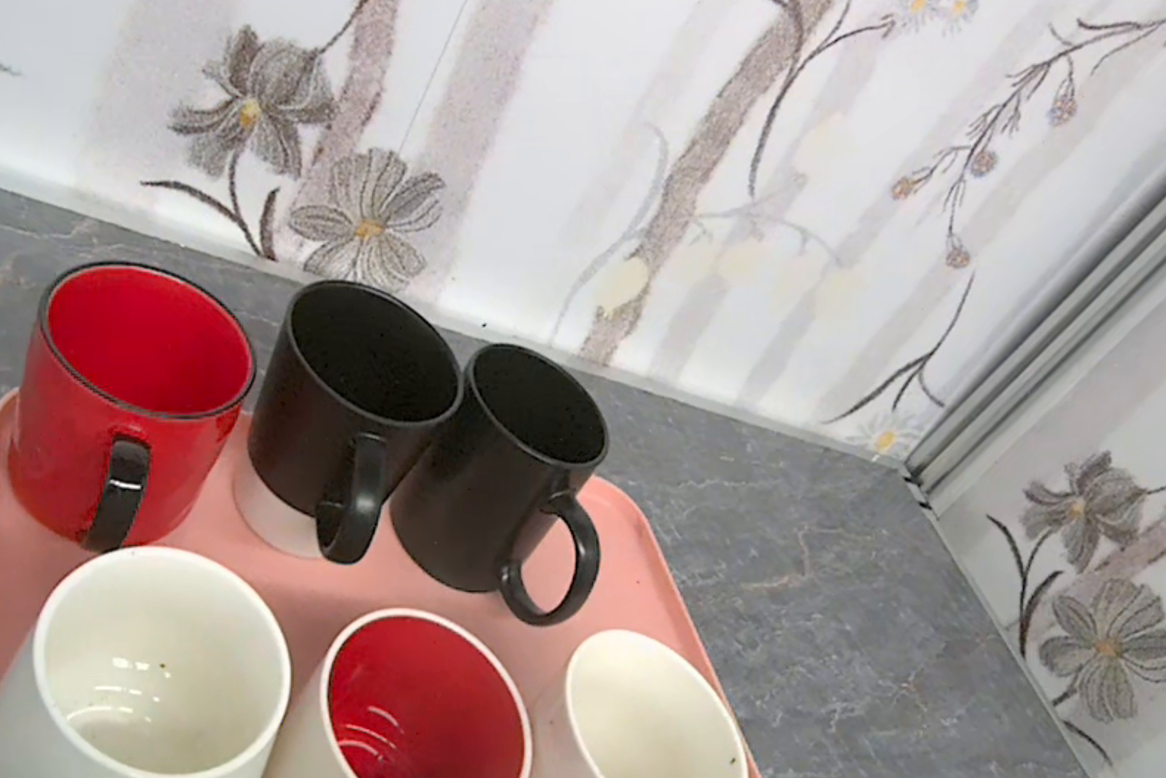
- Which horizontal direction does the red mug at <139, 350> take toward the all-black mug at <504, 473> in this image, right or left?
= right
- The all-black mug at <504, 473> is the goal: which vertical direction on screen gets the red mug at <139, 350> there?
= down
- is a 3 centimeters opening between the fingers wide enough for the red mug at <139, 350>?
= No
